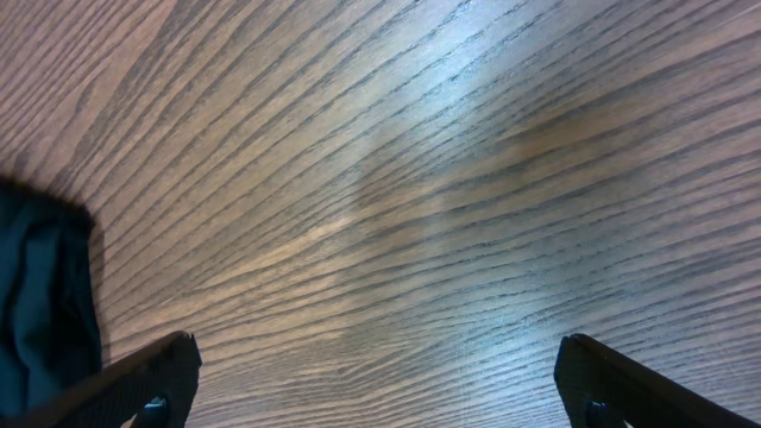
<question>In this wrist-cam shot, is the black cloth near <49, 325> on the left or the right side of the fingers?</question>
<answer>Left.</answer>
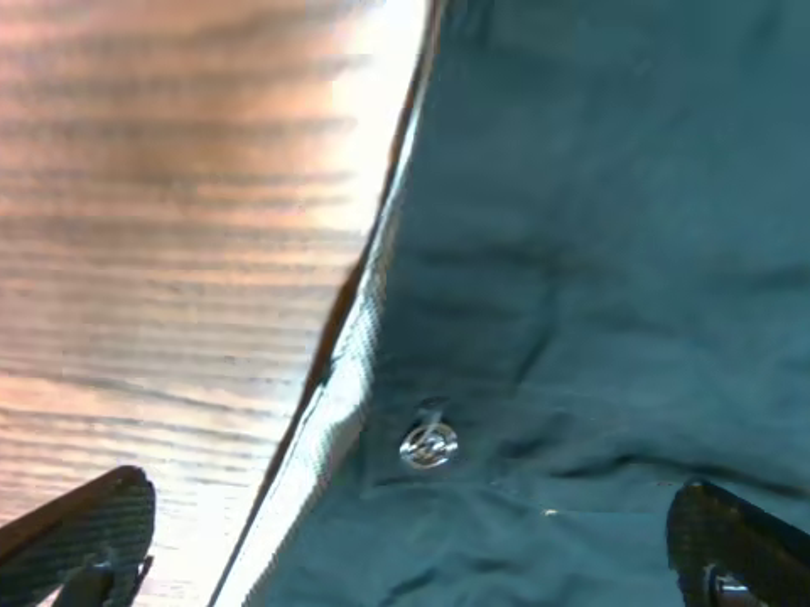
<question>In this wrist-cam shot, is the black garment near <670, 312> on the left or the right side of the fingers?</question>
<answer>Right.</answer>
